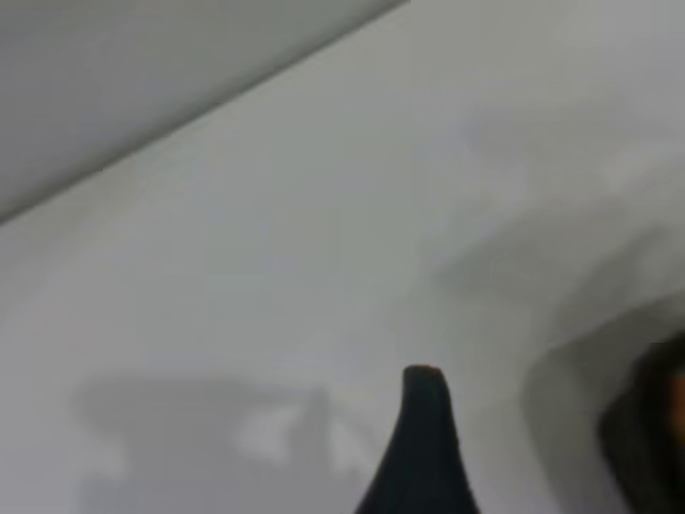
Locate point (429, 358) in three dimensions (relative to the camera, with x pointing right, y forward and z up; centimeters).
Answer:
(5.2, 42.7, -6.1)

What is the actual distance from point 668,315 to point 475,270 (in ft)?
0.461

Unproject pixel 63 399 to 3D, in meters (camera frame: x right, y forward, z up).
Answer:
(-0.166, 0.385, -0.079)

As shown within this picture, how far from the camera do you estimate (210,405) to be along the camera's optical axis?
1.308ft

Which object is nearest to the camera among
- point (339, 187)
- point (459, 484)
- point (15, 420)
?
point (459, 484)

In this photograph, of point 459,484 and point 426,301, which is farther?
point 426,301

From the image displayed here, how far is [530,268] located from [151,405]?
0.861ft

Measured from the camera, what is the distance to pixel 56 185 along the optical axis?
0.433 metres

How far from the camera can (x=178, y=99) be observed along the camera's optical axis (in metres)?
0.443

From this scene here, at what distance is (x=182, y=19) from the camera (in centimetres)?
38.9

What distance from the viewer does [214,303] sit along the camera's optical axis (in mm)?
411

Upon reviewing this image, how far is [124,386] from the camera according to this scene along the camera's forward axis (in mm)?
393

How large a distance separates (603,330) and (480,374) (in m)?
0.094

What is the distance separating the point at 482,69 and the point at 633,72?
12.0 cm

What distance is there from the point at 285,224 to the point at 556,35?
10.05 inches

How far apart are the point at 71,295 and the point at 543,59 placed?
1.207 feet

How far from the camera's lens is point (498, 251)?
0.452 metres

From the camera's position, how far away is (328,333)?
420 millimetres

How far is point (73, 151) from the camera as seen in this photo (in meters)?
0.424

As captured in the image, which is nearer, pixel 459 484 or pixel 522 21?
pixel 459 484

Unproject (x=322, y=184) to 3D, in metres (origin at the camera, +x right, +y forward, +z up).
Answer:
(-0.018, 0.441, 0.054)

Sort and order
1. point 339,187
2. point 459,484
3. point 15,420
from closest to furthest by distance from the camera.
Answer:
point 459,484, point 15,420, point 339,187

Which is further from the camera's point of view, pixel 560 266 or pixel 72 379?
pixel 560 266
